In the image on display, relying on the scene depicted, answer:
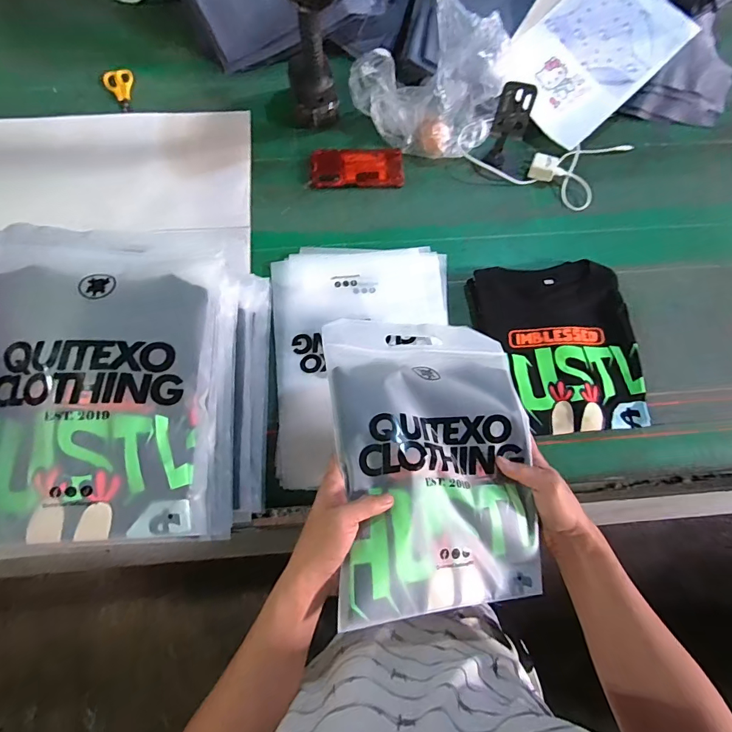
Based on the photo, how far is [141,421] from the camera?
16.40 inches

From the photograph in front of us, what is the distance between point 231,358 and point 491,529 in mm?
376

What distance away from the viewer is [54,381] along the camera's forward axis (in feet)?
1.35

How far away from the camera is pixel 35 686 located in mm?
1360

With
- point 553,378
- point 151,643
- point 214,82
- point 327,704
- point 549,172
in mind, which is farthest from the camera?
point 151,643

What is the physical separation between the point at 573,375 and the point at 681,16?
0.74m

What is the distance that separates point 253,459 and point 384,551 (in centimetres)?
24.1

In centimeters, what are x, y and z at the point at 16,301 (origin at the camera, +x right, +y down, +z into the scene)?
(-37.0, -6.8, 43.4)

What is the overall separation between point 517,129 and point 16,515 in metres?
0.89

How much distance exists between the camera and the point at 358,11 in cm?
78.0

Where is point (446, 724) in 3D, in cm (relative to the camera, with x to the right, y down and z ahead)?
(5.9, 26.1, 29.9)

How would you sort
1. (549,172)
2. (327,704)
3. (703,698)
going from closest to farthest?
(327,704) → (703,698) → (549,172)

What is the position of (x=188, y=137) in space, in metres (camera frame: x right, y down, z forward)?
(-0.336, -0.434, 0.777)

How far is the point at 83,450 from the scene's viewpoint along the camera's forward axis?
40.2 cm

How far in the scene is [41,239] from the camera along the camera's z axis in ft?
1.54

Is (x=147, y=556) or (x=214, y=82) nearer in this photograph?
(x=147, y=556)

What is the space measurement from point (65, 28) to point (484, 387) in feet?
3.75

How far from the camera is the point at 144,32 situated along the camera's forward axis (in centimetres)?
89.9

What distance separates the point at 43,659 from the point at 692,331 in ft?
6.70

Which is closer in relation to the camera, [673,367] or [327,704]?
[327,704]

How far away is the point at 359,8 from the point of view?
2.551 ft

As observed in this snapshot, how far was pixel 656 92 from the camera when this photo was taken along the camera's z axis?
0.80m

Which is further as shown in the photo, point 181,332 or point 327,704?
point 181,332
